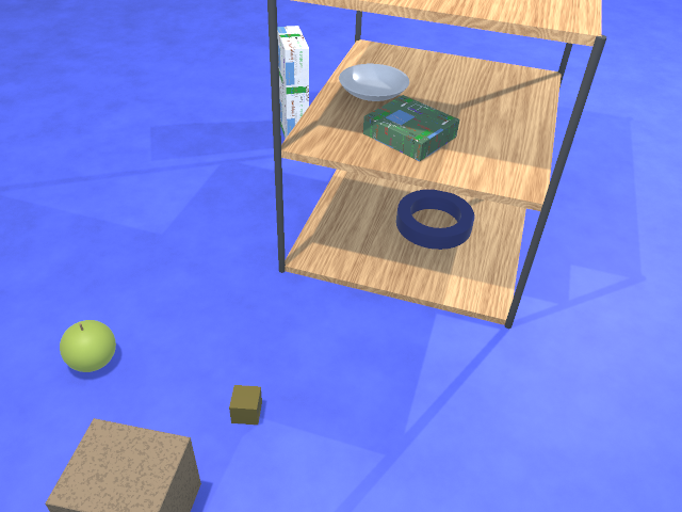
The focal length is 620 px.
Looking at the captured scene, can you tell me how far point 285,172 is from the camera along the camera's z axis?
105.7 cm

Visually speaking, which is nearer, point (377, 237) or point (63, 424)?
point (63, 424)

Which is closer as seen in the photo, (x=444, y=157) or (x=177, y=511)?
(x=177, y=511)

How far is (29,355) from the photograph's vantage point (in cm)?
75.2

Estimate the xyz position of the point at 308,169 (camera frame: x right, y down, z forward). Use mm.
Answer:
(-56, -149, 1066)

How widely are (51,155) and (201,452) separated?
657 millimetres

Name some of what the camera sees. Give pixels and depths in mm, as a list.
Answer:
- bowl (374, 81): 876 mm
- box (292, 76): 1028 mm
- cube (245, 404): 676 mm

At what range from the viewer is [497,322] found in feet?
2.68

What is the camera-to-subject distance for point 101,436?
0.58 meters

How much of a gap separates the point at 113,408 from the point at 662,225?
844 millimetres

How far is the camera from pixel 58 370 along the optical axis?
73.7cm

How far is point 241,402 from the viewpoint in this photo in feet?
2.23

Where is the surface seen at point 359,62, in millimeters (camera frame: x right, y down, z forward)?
(28, -288, 929)

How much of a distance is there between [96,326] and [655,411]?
0.66m

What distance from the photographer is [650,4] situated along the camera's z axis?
5.622ft

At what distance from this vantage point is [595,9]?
60.5 centimetres

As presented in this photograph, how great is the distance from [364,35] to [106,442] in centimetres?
118.4
